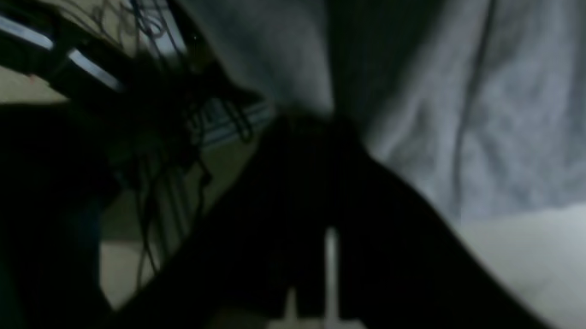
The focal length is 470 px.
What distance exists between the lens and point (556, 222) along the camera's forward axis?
247 millimetres

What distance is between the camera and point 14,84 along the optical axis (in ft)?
2.77

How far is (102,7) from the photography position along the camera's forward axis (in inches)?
32.08

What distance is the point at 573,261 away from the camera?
300 millimetres
